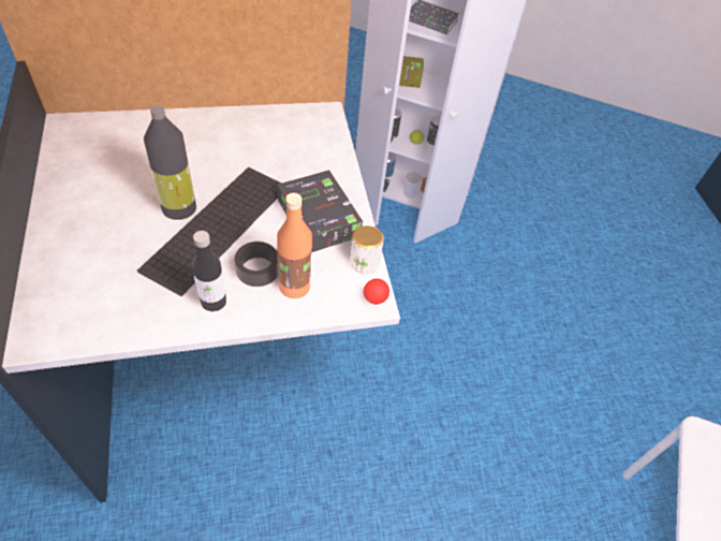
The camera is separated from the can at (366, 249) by 1.43 m.
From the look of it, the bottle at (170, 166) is 1.43 m from the camera.
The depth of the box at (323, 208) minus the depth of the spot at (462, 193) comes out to -1.11 m.
